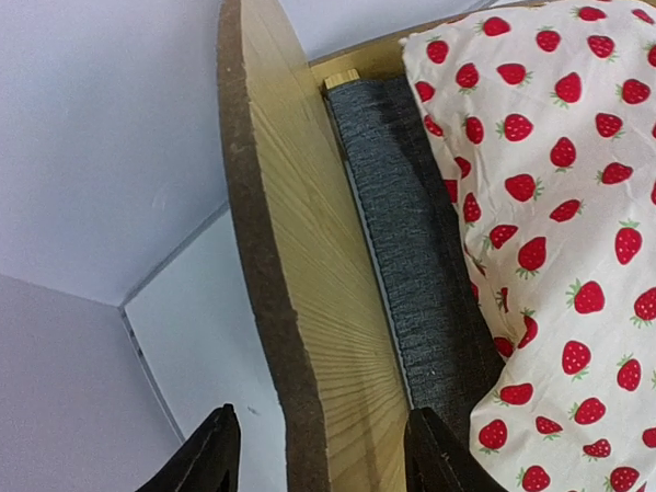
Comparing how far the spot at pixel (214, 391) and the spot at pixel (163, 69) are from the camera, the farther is the spot at pixel (214, 391).
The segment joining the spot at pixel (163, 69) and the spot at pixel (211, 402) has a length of 0.32 m.
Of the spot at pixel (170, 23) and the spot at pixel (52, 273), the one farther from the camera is the spot at pixel (52, 273).
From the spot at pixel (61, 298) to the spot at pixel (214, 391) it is 0.21 m.
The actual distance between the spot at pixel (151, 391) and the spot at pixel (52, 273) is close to 0.18 m.
